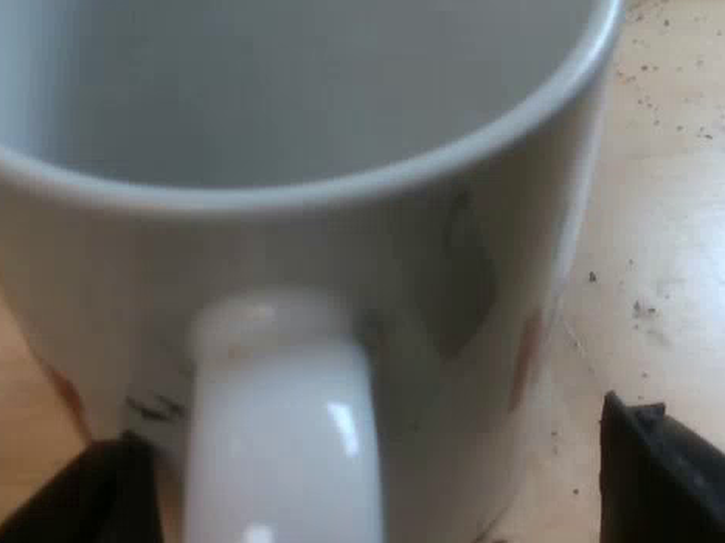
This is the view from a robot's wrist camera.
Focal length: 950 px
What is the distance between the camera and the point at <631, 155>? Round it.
The camera is 23 centimeters from the point at <631, 155>.
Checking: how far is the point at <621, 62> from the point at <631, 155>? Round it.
About 4 centimeters apart.
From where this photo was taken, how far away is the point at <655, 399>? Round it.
It's roughly 18 centimeters from the lens.
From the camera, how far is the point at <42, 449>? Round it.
Looks like 17 centimeters.
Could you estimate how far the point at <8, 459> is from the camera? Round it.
The point at <8, 459> sits about 17 centimeters away.
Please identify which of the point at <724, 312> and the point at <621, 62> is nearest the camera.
It's the point at <724, 312>.
